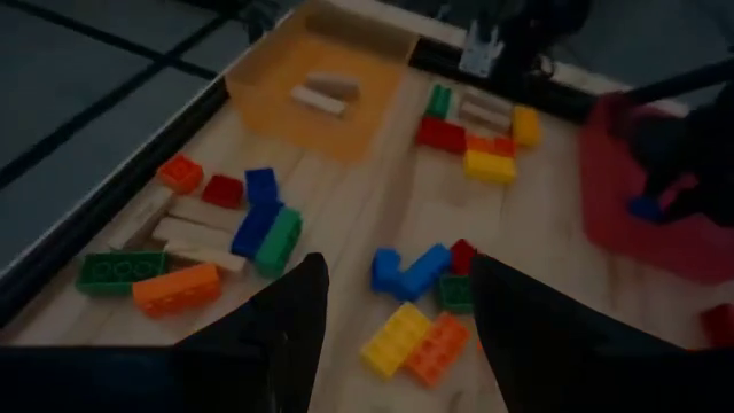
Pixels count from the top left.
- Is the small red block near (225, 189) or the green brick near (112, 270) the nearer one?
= green brick
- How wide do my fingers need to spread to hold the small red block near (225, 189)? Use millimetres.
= 37
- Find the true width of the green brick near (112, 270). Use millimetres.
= 36
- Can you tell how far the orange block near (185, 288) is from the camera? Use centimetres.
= 30.8
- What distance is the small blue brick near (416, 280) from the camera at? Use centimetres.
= 35.0
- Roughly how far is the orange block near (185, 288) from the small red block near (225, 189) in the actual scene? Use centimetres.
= 11.6
